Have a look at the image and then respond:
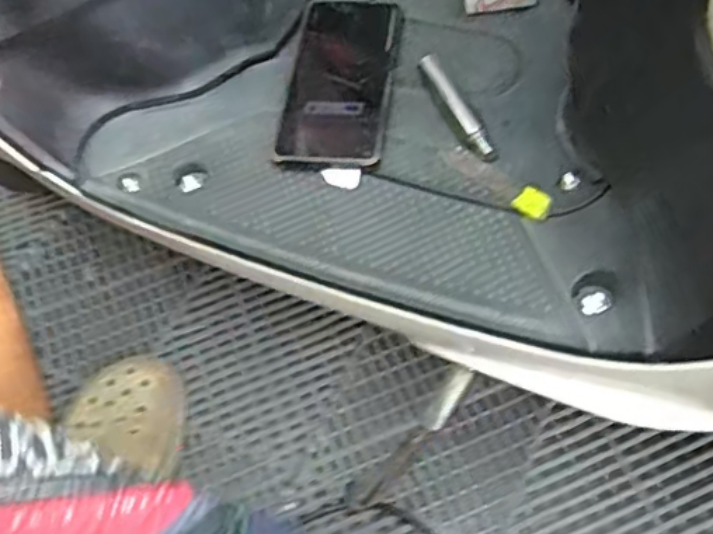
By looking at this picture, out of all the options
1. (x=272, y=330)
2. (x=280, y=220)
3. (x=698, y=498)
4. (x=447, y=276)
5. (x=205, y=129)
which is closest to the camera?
(x=447, y=276)

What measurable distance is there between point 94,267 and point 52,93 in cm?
41.9

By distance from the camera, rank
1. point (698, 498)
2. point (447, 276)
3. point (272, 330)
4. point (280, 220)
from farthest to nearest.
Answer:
1. point (272, 330)
2. point (698, 498)
3. point (280, 220)
4. point (447, 276)

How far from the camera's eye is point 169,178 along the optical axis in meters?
0.61

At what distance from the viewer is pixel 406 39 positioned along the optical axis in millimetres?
651

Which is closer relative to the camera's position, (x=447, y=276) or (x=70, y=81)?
(x=447, y=276)

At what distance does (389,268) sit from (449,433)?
0.33 m

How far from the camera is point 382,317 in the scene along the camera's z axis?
1.774 ft

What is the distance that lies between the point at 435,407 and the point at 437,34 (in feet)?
1.02

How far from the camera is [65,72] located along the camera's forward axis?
576 mm

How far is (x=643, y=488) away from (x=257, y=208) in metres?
0.47

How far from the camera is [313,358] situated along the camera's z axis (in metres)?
0.88

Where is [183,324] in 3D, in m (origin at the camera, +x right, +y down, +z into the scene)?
(-0.197, 0.065, 0.917)

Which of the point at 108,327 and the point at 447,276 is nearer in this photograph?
the point at 447,276

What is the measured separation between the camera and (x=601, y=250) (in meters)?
0.48

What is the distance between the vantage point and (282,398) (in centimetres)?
85.7

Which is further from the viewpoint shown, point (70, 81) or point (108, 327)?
point (108, 327)

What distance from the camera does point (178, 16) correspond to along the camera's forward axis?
601 millimetres

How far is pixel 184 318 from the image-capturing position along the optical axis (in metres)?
0.92

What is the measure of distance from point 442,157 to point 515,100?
7.7 cm

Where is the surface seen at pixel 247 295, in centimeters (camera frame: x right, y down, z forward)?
(-12.5, 3.2, 92.3)

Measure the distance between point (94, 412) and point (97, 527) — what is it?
1.220 feet

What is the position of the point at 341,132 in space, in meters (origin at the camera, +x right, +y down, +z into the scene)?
(-0.011, -0.102, 0.594)
